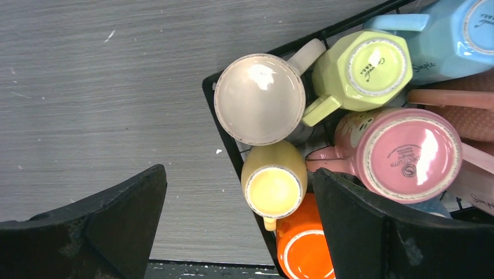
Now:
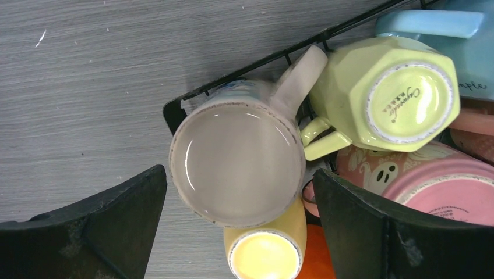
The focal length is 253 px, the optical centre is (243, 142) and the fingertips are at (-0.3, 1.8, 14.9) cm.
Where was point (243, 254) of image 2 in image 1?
[257, 187]
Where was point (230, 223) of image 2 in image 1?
[252, 140]
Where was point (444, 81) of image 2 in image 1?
[399, 52]
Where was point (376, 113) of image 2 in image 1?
[355, 74]
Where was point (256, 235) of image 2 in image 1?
[268, 169]
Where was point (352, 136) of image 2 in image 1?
[340, 93]
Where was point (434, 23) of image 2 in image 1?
[399, 22]
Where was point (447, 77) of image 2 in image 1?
[401, 49]
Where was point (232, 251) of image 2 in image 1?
[249, 183]
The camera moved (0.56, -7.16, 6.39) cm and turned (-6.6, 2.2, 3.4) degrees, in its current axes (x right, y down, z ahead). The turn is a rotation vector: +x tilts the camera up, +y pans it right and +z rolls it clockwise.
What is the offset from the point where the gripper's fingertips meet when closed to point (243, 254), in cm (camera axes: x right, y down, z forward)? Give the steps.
Same point in image 1: (257, 187)
Lens distortion: small
With the camera's turn undone = (257, 187) rotated by (6.6, -2.2, -3.4) degrees = (249, 157)
Shift in y = 157 - 254 = -97 px
Pixels from centre = 157 - 142 = 15 px
Depth = (focal length × move down - pixels from centre × move ahead) / shift = (253 × (-7.16) - 15 × 6.39) / (-97) = (-1811.48 - 95.85) / (-97) = -1907.33 / (-97) = 19.7 cm
Right of the camera = (x - centre x) × depth / focal length = (243 - 243) × 19.7 / 253 = 0.0 cm
Down from the camera = (y - centre y) × depth / focal length = (254 - 142) × 19.7 / 253 = 8.7 cm
From the fingertips = (right, down, depth) - fingertips = (0.0, 8.7, 19.7) - (-0.3, 1.8, 14.9) = (0.3, 6.9, 4.8) cm
Between the fingers? no
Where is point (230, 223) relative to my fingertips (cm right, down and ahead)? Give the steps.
Same point in image 1: (252, 140)
Lens distortion: small
With the camera's turn undone = (252, 140) rotated by (6.6, -2.2, -3.4) degrees = (241, 110)
Shift in y = 110 - 223 = -113 px
Pixels from centre = 110 - 142 = -32 px
Depth = (focal length × move down - pixels from centre × move ahead) / shift = (253 × (-7.16) - (-32) × 6.39) / (-113) = (-1811.48 - (-204.48)) / (-113) = -1607 / (-113) = 14.2 cm
Right of the camera = (x - centre x) × depth / focal length = (230 - 243) × 14.2 / 253 = -0.7 cm
Down from the camera = (y - centre y) × depth / focal length = (223 - 142) × 14.2 / 253 = 4.5 cm
From the fingertips = (right, down, depth) - fingertips = (-0.7, 4.5, 14.2) - (-0.3, 1.8, 14.9) = (-0.4, 2.7, -0.7) cm
Between the fingers? maybe
